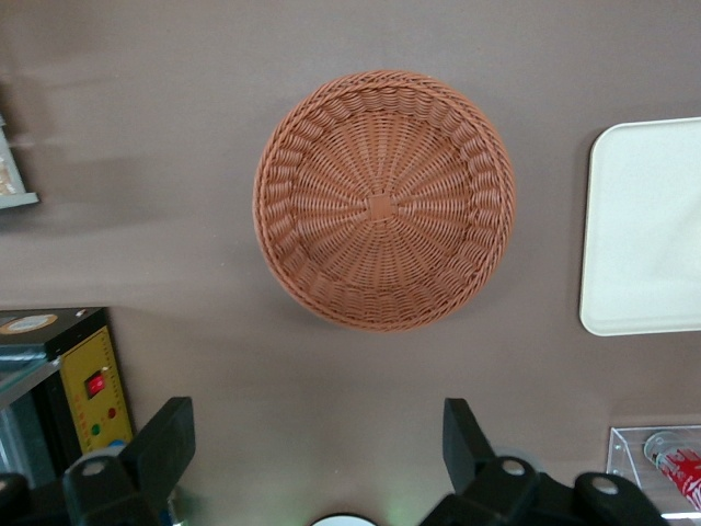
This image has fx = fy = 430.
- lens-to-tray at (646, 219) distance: 51.9 cm
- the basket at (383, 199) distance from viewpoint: 51.5 cm
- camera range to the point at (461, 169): 49.8 cm
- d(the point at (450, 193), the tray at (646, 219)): 24.7 cm
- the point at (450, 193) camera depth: 50.8 cm
